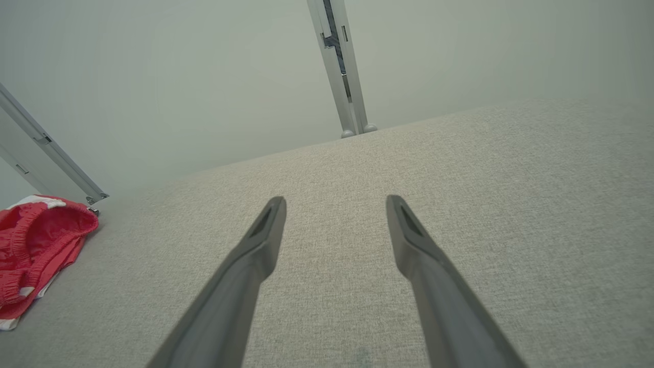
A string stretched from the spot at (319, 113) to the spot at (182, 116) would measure 42.3 centimeters.
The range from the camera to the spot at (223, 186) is 40.9 centimeters.
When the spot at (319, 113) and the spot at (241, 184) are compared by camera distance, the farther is the spot at (319, 113).
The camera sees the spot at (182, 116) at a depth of 76.6 centimeters.
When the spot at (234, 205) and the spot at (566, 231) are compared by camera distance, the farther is the spot at (234, 205).
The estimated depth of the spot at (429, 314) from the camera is 6.9 centimeters.
